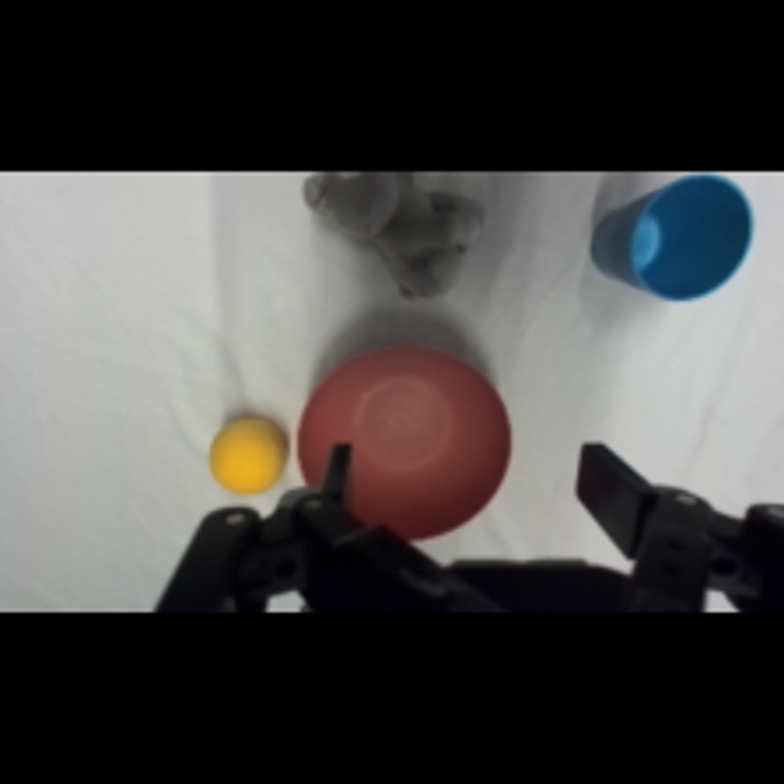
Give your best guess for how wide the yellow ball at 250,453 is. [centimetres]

about 6 cm

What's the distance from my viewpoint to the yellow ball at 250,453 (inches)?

about 14 in

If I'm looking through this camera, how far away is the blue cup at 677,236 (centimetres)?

about 34 cm

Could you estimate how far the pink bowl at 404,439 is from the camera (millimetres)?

about 410 mm

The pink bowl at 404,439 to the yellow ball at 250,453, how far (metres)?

about 0.14 m

